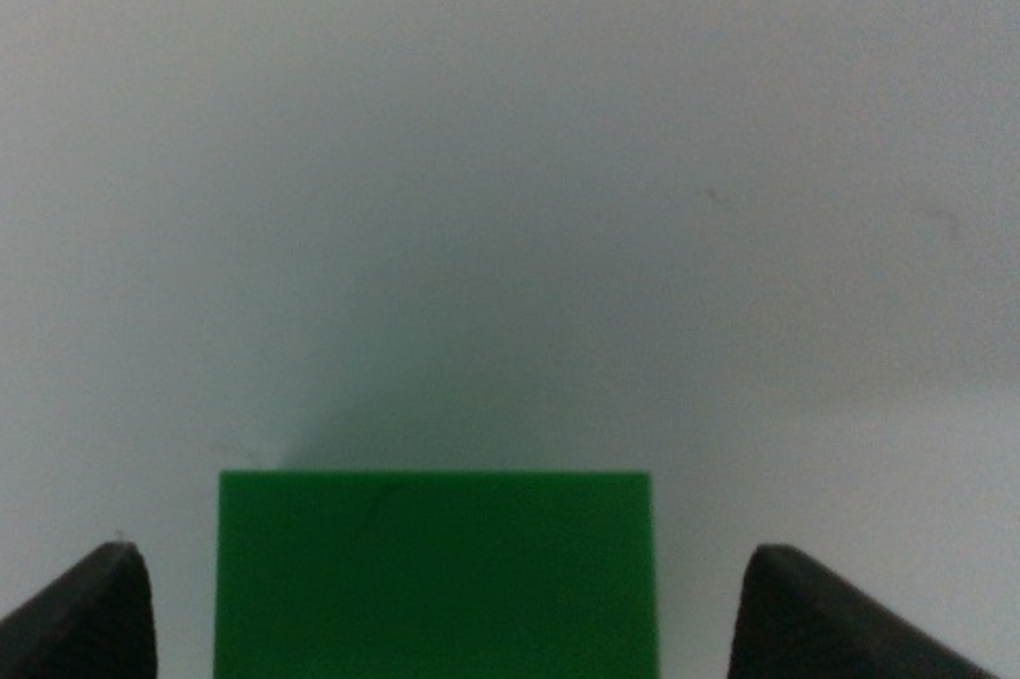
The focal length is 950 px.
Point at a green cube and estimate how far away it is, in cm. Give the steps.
Pixel: (435, 608)
Opposite edges: (216, 610), (656, 610)
Span in the image = 656 − 216 = 440 px
Actual span ≈ 5.6 cm
Distance from the camera = focal length × actual span / span in the image = 950 × 5.6 / 440 = 12.1 cm
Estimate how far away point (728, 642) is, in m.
0.15
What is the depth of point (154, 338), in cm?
15.4
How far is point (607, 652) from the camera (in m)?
0.12
